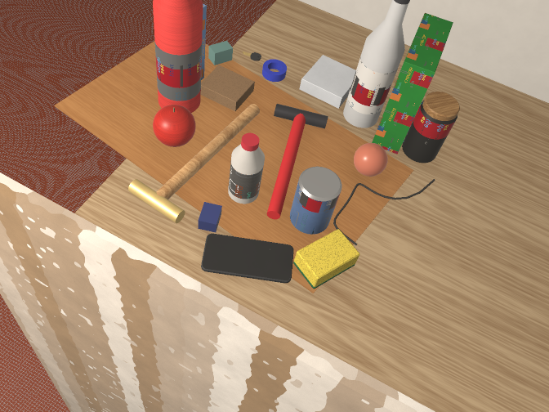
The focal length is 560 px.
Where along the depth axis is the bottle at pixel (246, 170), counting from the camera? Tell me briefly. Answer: Depth: 38 inches.
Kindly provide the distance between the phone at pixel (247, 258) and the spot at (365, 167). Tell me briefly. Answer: Somewhere around 12 inches.
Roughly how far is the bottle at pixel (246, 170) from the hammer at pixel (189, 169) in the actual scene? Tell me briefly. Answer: Close to 5 inches.
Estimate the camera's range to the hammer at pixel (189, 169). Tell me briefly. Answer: The camera is 41 inches from the hammer at pixel (189, 169).
